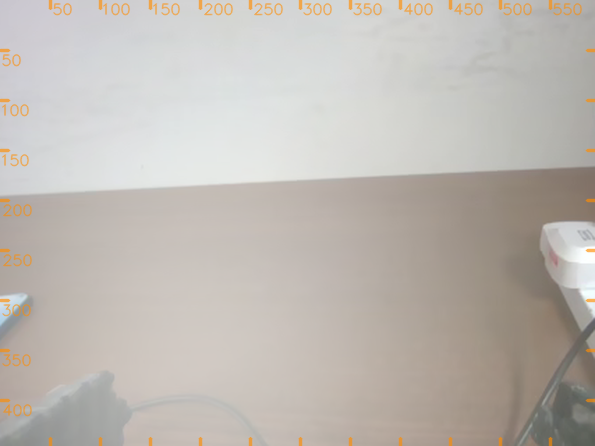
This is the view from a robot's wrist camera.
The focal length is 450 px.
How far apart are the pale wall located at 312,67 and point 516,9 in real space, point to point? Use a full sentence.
The distance separating the pale wall located at 312,67 and point 516,9 is roughly 24.3 centimetres.
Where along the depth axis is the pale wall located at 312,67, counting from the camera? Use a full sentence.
The pale wall located at 312,67 has a depth from the camera of 56.3 centimetres.
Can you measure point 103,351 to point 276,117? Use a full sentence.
The Euclidean distance from point 103,351 to point 276,117 measures 35.5 centimetres.
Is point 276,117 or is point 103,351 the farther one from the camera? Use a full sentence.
Between point 276,117 and point 103,351, the more distant from the lens is point 276,117.
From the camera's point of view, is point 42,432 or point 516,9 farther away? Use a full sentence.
In terms of distance to the camera, between point 516,9 and point 42,432 the larger belongs to point 516,9.
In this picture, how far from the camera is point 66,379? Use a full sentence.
The distance from the camera to point 66,379 is 35.6 centimetres.
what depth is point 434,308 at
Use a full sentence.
In camera coordinates, point 434,308 has a depth of 36.7 centimetres.
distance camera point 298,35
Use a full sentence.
The camera is separated from point 298,35 by 54.8 centimetres.
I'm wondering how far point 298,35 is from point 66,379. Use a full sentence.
A string stretched from point 66,379 to point 298,35 would measure 43.2 centimetres.
